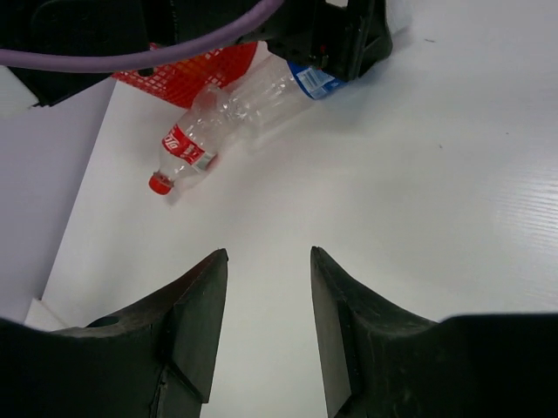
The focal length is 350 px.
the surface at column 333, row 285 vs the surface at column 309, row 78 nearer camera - The surface at column 333, row 285.
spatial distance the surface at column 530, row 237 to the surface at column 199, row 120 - 0.348 meters.
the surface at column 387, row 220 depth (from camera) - 0.293 meters.
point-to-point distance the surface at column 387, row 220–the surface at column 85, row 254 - 0.532 meters.
